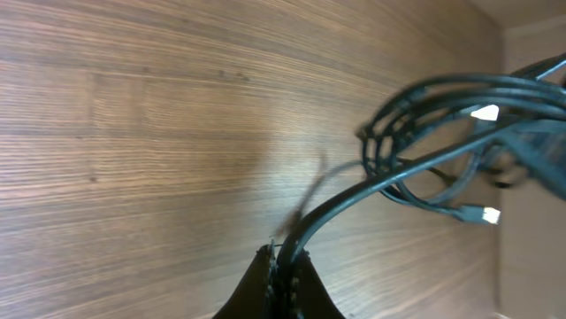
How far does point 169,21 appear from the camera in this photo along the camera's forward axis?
10.26 inches

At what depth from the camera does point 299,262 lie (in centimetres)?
7.9

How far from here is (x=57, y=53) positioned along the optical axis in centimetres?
21.4

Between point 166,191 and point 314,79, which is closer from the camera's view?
point 166,191

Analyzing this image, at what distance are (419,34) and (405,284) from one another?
0.45 meters

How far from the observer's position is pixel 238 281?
0.31 metres

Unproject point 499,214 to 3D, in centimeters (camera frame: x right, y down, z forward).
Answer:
(60.0, 15.2, 79.0)

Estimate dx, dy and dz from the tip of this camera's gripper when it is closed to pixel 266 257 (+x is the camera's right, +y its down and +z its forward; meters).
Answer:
(-0.004, -0.006, -0.012)

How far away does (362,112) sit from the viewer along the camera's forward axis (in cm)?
42.6

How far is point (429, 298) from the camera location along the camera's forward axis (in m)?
0.56

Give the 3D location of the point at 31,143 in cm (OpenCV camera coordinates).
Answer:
(-18.2, -1.2, 20.5)

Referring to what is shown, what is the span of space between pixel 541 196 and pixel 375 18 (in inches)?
26.20

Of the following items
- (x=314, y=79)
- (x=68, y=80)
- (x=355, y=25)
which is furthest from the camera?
(x=355, y=25)

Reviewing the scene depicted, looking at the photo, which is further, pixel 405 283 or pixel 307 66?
pixel 405 283

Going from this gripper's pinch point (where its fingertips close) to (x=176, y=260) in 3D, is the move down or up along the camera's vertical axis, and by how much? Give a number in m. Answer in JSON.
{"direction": "down", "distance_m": 0.060}

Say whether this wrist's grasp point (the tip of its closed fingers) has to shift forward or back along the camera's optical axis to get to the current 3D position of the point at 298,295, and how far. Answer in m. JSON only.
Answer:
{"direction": "back", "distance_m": 0.032}

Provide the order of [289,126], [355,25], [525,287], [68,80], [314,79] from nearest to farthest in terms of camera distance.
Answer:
[68,80] < [289,126] < [314,79] < [355,25] < [525,287]

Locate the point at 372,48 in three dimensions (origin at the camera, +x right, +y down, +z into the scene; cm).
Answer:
(13.7, -17.2, 43.9)

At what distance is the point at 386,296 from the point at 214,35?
465 mm

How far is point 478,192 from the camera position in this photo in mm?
698

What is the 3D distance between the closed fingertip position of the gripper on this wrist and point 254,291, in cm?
3.2

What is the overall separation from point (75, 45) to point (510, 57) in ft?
3.24

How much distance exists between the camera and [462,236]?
648 mm

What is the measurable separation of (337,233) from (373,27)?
1.031 ft

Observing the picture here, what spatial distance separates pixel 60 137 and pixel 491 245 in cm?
93.9

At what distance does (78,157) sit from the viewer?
0.728 ft

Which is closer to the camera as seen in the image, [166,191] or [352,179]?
[166,191]
